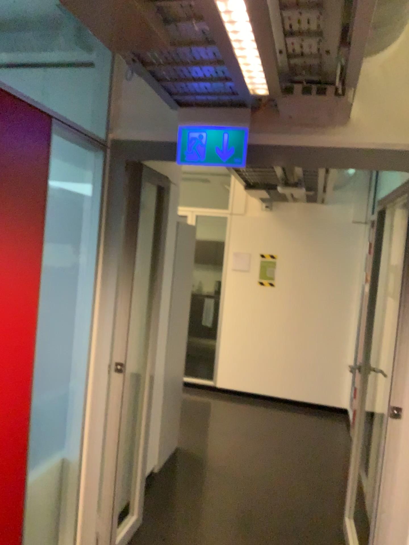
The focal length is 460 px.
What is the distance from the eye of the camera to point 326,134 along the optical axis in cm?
197

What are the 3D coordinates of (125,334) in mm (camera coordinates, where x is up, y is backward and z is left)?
(-374, -2525, 430)

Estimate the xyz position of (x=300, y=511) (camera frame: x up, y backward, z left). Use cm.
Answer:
(-162, -303, -64)

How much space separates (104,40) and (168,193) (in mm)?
1861

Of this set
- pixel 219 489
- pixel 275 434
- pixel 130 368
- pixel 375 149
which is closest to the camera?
pixel 375 149

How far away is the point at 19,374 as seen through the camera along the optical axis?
5.40ft

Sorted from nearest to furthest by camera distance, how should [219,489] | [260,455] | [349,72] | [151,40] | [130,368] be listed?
[151,40] < [349,72] < [130,368] < [219,489] < [260,455]

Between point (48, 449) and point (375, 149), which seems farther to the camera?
point (48, 449)

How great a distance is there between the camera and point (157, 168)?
9.53ft

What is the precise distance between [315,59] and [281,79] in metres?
0.15

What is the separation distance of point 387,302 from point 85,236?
1.76 m

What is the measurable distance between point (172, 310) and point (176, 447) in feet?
3.93

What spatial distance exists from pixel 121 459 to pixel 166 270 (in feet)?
4.11

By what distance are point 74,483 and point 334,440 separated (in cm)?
281

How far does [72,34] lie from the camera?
2287mm

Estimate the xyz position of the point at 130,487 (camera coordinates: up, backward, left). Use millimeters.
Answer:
(-1279, -2648, 427)

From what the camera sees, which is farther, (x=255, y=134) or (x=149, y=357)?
(x=149, y=357)

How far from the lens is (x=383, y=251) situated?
2.75m

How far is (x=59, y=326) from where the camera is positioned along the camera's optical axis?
2160 millimetres

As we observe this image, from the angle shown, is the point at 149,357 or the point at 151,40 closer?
the point at 151,40

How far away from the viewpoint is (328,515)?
3.00 meters

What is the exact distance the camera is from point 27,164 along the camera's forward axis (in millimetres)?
1595

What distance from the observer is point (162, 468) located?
11.3ft
